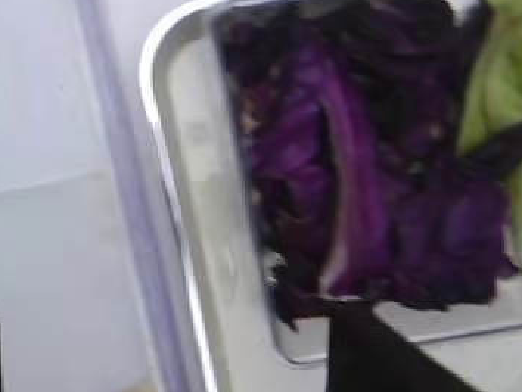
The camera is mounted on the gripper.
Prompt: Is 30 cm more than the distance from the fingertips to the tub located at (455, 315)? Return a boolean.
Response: True

